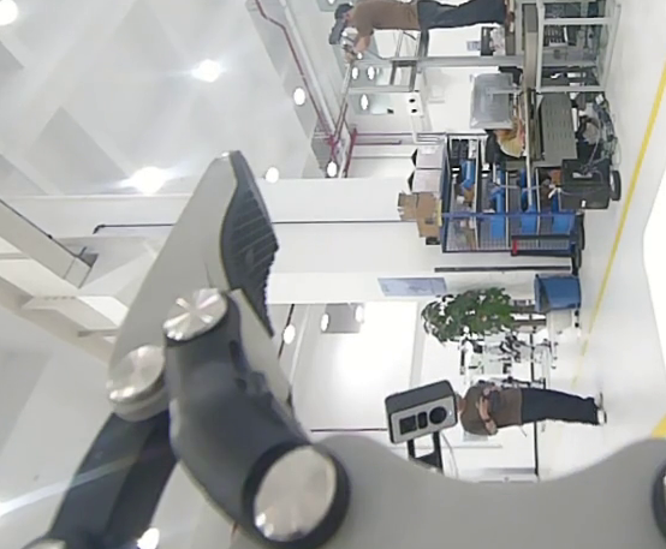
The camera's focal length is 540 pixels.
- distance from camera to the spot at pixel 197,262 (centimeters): 11.0
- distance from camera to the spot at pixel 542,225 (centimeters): 522.4
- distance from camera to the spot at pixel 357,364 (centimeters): 740.4
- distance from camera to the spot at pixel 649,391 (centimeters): 330.5
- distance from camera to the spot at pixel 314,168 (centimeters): 734.2
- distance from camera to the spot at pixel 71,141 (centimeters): 485.9
